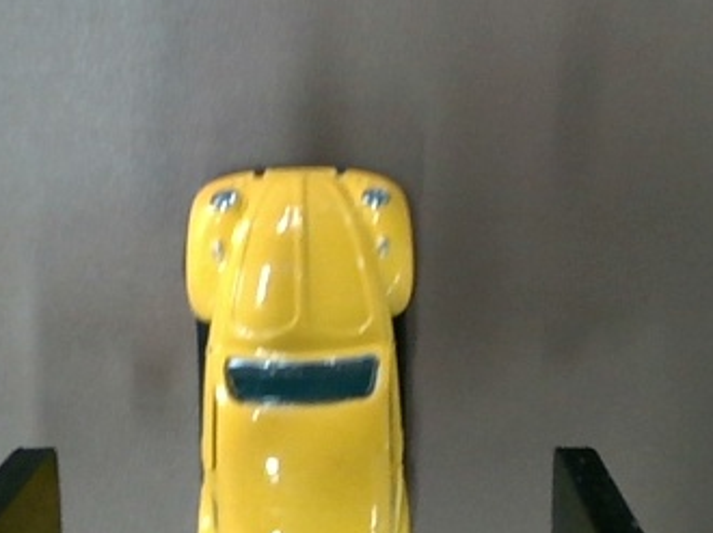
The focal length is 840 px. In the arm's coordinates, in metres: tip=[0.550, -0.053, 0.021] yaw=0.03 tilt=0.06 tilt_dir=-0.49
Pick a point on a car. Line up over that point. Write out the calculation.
Car: at (303, 398)
Where the gripper would land: (308, 463)
Error right in the image ≈ -0.001 m
Error up in the image ≈ 0.013 m
Image right, in the arm's axes = (cos(yaw), sin(yaw)) = (cos(0.03), sin(0.03)) = (1.000, 0.030)
Image up, in the arm's axes = (-sin(yaw), cos(yaw)) = (-0.030, 1.000)
Move = error right * image right + error up * image up = -0.001 * (1.000, 0.030) + 0.013 * (-0.030, 1.000) = (-0.001, 0.013) m
Target = tip + move = (0.550, -0.053) + (-0.001, 0.013) = (0.549, -0.040) m
Length of the move = sqrt((-0.001)^2 + 0.013^2) = 0.013 m
Lined up to begin with (within 0.02 m)? 0.013 < 0.02, so yes
